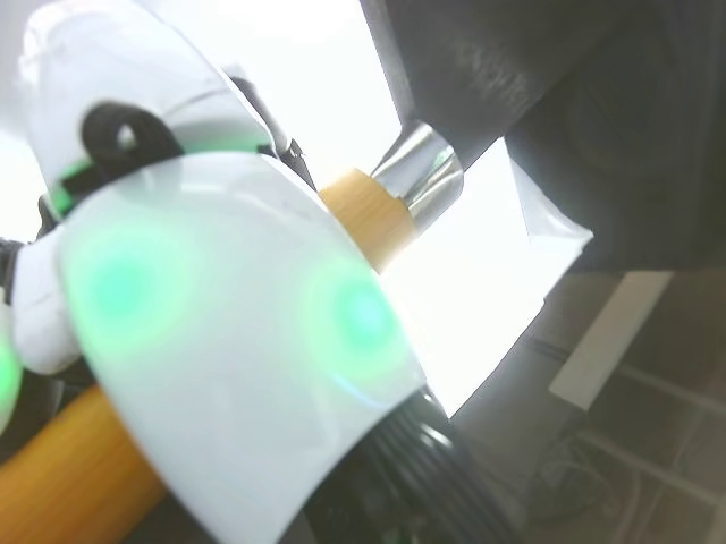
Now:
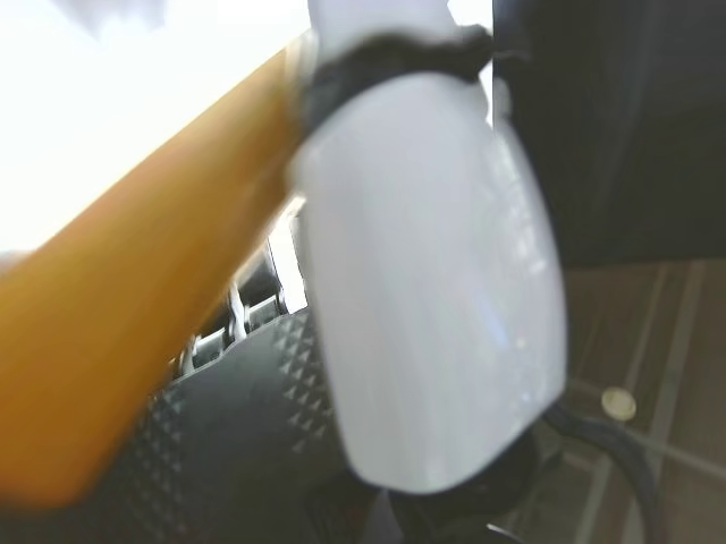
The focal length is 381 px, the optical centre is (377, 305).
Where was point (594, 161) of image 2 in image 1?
[668, 145]
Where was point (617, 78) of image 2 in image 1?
[689, 38]
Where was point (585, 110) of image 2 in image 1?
[646, 86]
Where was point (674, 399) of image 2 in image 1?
out of view
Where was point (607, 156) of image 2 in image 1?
[686, 137]
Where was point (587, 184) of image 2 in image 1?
[662, 173]
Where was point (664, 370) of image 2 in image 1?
out of view
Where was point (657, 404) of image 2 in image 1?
out of view
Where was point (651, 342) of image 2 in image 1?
out of view
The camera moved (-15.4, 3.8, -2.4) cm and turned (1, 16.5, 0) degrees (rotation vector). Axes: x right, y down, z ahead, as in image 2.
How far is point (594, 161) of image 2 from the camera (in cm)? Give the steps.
In image 1: (668, 145)
Lens distortion: too large to triangulate
Depth by eye ~ 76.5 cm
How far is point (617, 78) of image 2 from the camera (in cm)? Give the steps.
In image 1: (689, 38)
Lens distortion: too large to triangulate
Depth by eye ~ 64.3 cm
